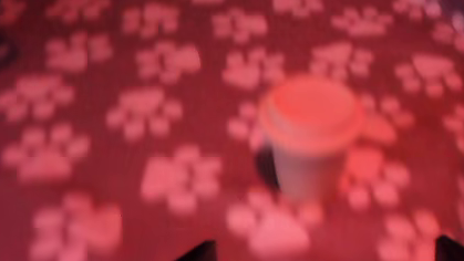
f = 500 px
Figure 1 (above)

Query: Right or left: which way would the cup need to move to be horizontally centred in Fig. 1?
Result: Left
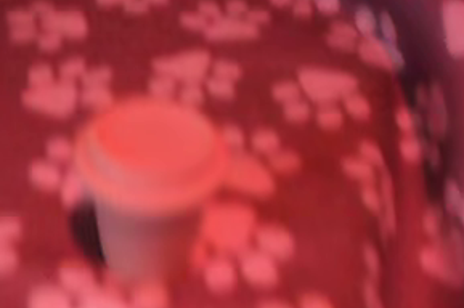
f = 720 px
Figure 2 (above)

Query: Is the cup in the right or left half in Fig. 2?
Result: Left
